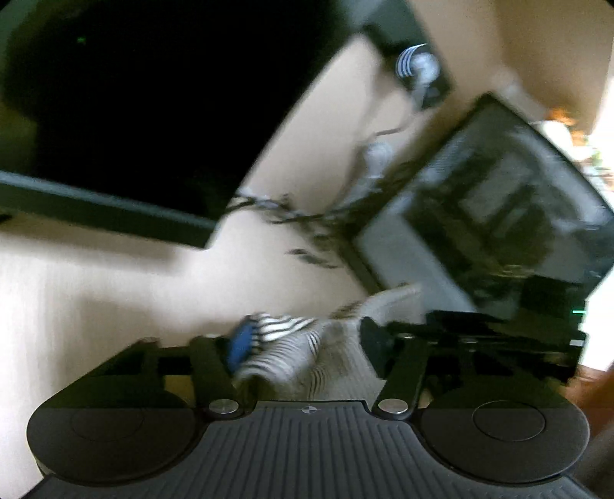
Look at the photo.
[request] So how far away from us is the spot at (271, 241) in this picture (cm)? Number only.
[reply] 37.7
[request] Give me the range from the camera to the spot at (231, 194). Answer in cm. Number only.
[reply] 14.0
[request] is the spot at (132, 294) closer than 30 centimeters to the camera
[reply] Yes
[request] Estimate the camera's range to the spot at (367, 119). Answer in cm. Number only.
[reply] 42.5
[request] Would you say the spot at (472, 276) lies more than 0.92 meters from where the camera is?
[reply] No
